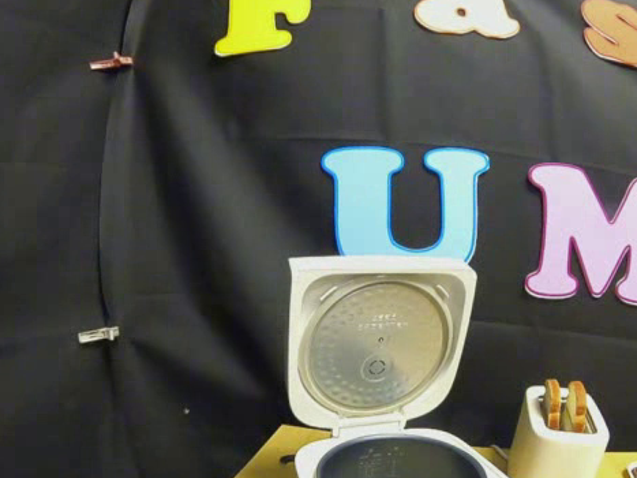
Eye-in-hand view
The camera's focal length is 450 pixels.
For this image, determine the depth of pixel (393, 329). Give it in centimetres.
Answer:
52.6 cm
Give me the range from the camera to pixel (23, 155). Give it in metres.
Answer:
0.718 m
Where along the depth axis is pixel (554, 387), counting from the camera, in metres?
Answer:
0.560 m
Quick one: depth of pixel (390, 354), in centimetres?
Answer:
53.6 cm
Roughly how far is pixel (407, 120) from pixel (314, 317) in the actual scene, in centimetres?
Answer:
57.0 cm
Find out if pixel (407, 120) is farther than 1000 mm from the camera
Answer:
nope
